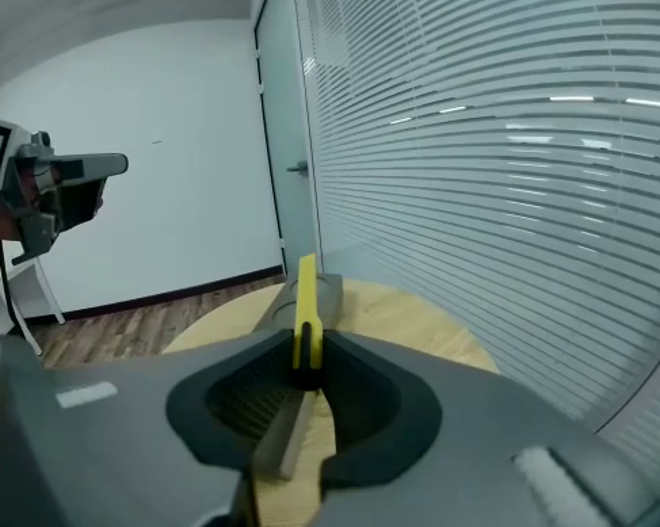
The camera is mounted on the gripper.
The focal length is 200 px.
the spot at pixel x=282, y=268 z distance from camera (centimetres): 207.2
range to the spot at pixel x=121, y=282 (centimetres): 135.6
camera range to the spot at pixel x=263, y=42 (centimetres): 92.4
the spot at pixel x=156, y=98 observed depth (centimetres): 92.5
